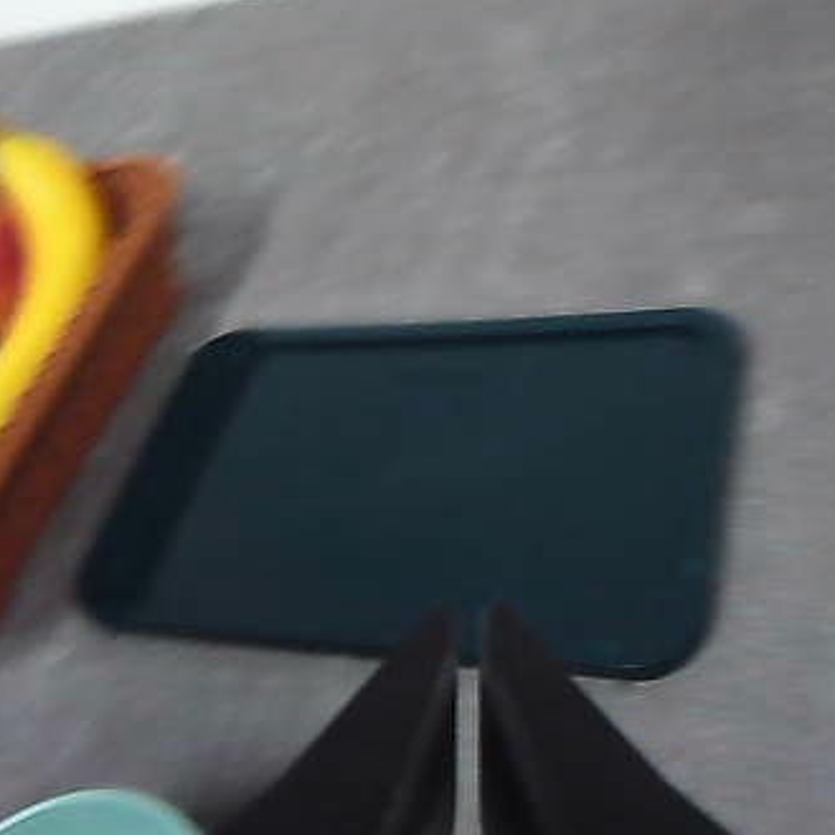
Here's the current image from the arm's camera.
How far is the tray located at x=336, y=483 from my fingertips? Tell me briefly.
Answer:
35.2 cm from the fingertips.
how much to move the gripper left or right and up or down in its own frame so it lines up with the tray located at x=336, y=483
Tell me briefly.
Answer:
Shift 5.2 cm to the left and 14.1 cm down.
